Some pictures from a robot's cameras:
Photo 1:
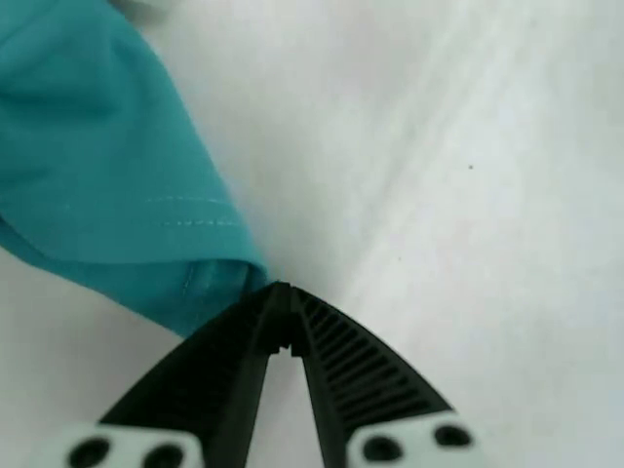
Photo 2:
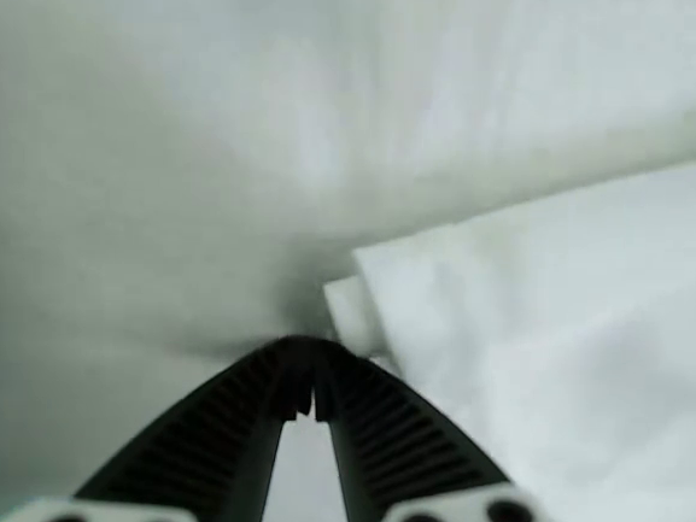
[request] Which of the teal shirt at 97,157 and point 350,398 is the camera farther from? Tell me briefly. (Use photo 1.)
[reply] I'd go with the teal shirt at 97,157.
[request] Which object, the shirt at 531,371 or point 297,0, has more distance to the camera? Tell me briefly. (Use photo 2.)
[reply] The farther one is the shirt at 531,371.
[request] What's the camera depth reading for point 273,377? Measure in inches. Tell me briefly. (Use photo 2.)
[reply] About 4.4 in.
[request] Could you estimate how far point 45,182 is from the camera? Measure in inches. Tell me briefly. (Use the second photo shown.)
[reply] Point 45,182 sits about 3.6 in away.
